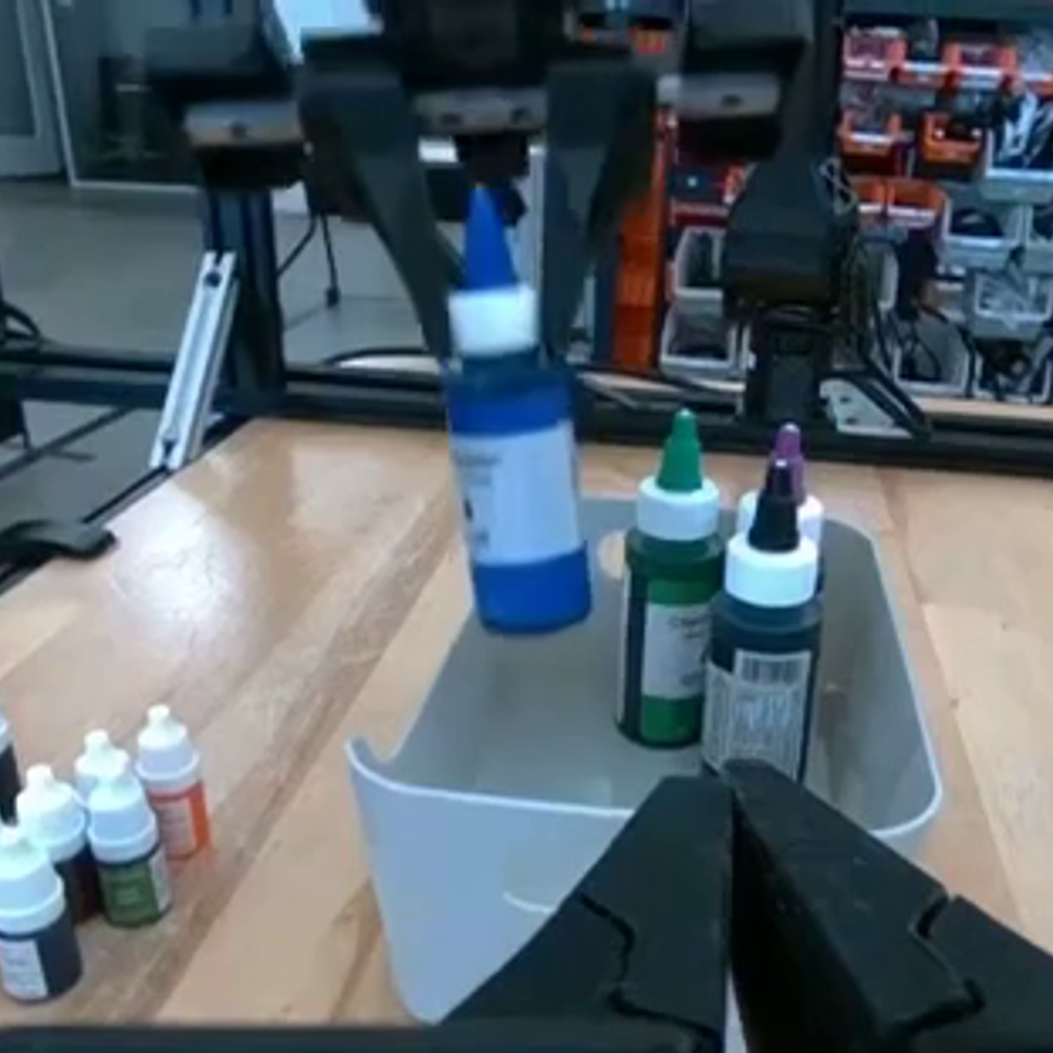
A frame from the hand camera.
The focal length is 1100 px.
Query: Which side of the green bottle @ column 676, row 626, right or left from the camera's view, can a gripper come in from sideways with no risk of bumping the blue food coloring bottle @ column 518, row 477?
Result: right
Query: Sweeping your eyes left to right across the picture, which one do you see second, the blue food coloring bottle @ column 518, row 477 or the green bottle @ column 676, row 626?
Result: the green bottle
